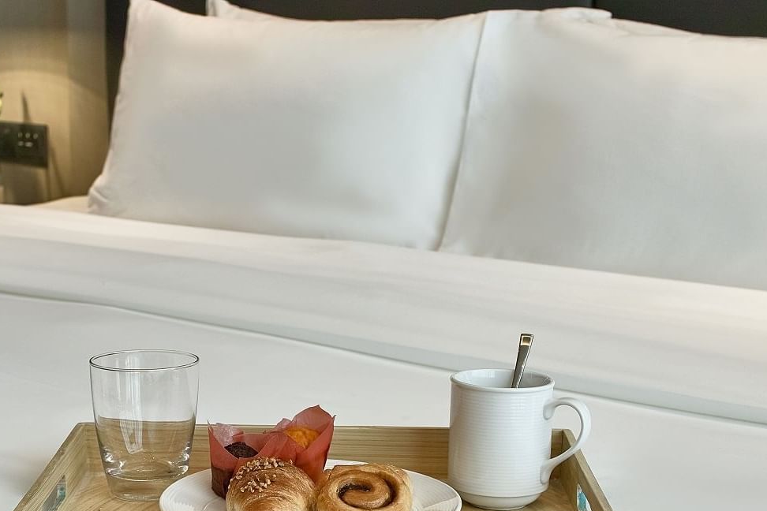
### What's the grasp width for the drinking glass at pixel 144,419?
0.068 m.

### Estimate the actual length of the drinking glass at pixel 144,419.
0.104 m.

